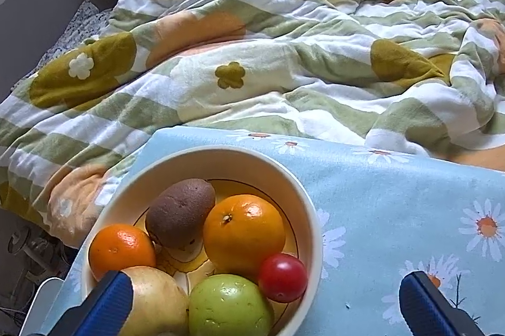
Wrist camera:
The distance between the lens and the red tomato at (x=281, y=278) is 7.3 inches.
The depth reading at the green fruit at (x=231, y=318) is 6.7 inches.
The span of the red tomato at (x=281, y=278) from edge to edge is 1.2 inches.
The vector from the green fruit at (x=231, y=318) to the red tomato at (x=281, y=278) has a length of 1.5 inches.
